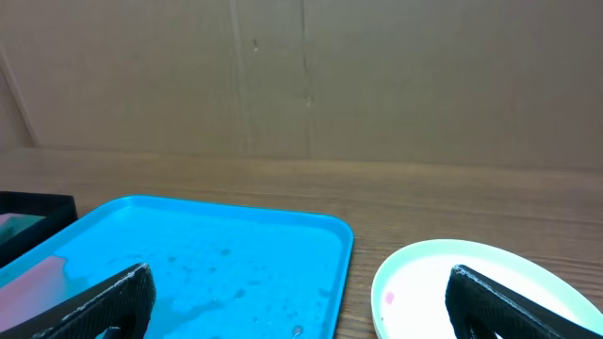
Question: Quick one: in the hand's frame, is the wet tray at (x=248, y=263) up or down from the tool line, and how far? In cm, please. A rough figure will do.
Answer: down 18cm

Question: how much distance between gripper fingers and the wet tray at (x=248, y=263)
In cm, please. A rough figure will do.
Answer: 29cm

